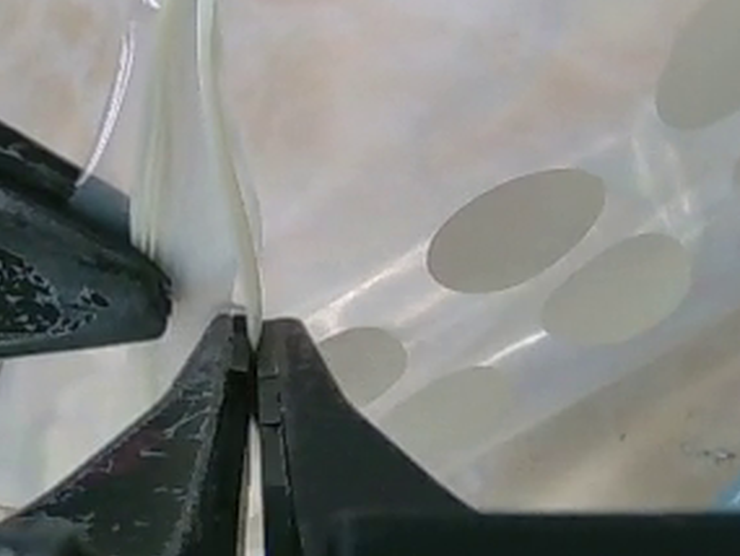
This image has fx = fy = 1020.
> Which one is deeper in the image, pixel <434, 245> or pixel <157, 258>?
Options: pixel <157, 258> | pixel <434, 245>
pixel <434, 245>
> i need the depth for pixel <492, 494>
Options: 0.259m | 1.085m | 2.221m | 0.530m
0.259m
> From the camera, how far is pixel <3, 375>?
Options: 0.053m | 0.184m | 0.099m | 0.342m
0.342m
> Quick one: pixel <691, 279> or pixel <185, 341>, which is farther out from the camera?
Options: pixel <185, 341> | pixel <691, 279>
pixel <691, 279>
> what depth is pixel <367, 461> at
Options: 0.094m | 0.206m | 0.452m | 0.991m
0.094m
> Kindly provide the distance between pixel <185, 341> and pixel <3, 375>.
Options: 0.438m | 0.224m
0.224m
